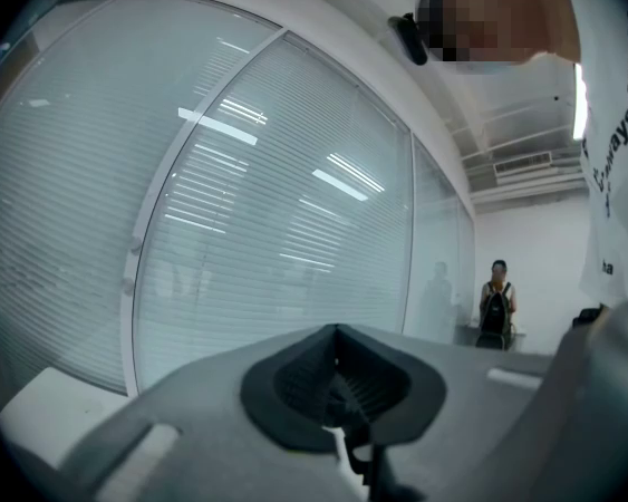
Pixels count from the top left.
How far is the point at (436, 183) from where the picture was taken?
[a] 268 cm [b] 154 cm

b

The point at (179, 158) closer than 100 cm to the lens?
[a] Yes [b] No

a

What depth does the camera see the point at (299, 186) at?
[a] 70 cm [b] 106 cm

a

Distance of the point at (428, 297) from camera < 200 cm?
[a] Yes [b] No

a

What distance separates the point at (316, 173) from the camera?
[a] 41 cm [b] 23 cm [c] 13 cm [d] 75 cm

d

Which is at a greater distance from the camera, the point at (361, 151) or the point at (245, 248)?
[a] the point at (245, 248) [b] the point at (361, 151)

b

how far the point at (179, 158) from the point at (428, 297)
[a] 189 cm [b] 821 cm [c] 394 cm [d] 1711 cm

a

